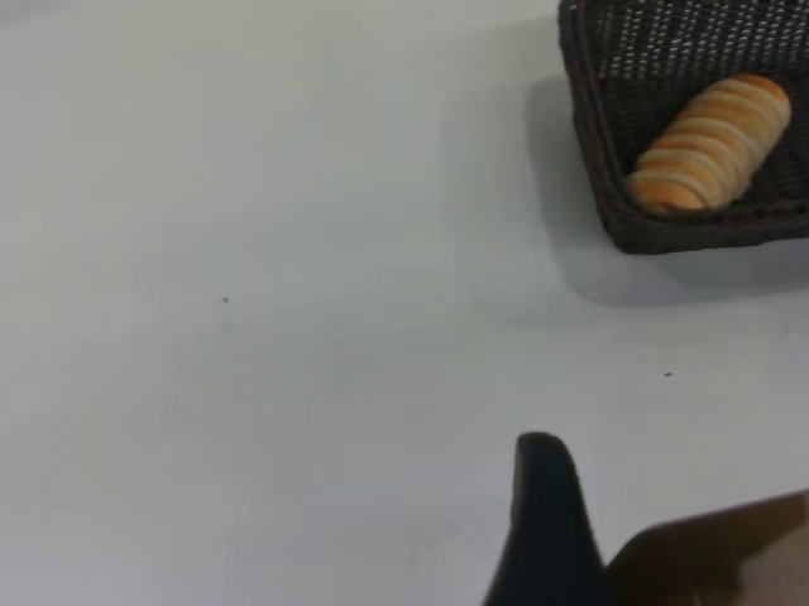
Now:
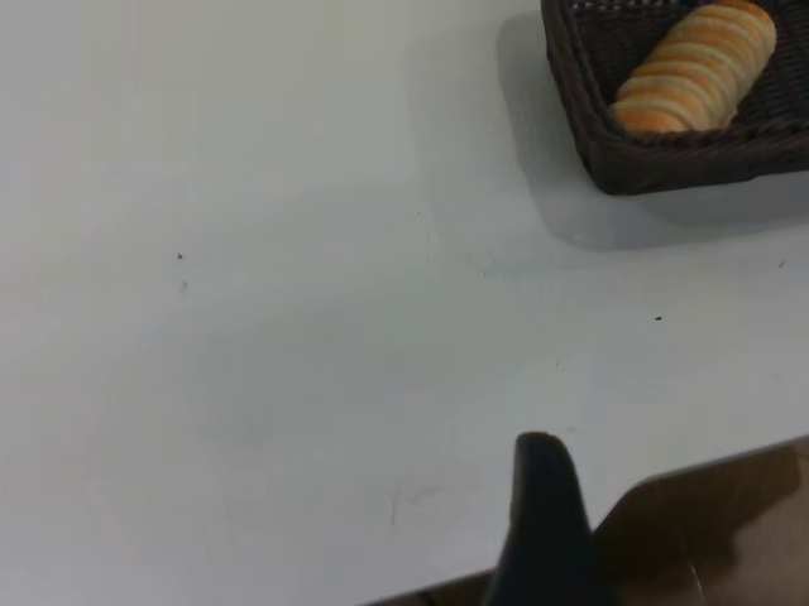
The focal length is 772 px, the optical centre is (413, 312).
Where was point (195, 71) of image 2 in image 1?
[245, 121]
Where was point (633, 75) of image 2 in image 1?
[654, 145]
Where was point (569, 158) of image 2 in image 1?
[590, 217]
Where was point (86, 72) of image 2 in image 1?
[144, 119]
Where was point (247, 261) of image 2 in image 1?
[287, 304]
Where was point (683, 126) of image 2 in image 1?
[697, 200]
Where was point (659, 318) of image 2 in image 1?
[669, 374]
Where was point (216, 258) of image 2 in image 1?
[259, 300]
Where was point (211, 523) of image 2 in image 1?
[248, 549]
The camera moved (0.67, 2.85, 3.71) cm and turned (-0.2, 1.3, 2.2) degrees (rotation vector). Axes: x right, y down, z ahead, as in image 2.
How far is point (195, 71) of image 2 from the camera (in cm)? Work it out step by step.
Match in image 1: (245, 121)
Lens distortion: small
With the camera's turn undone = (245, 121) rotated by (0.2, -1.3, -2.2) degrees = (219, 124)
Shift in y = 124 - 71 = 53 px
Pixels from centre = 124 - 312 = -188 px
Depth = (focal length * move down - pixels from centre * move ahead) / shift = (772 * 2.85 - (-188) * 3.71) / 53 = (2200.2 - (-697.48)) / 53 = 2897.68 / 53 = 54.7 cm
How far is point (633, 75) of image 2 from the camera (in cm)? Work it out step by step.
Match in image 1: (654, 145)
Lens distortion: small
With the camera's turn undone = (654, 145) rotated by (0.2, -1.3, -2.2) degrees = (629, 135)
Shift in y = 135 - 75 = 60 px
Pixels from centre = 135 - 312 = -177 px
Depth = (focal length * move down - pixels from centre * move ahead) / shift = (772 * 2.85 - (-177) * 3.71) / 60 = (2200.2 - (-656.67)) / 60 = 2856.87 / 60 = 47.6 cm
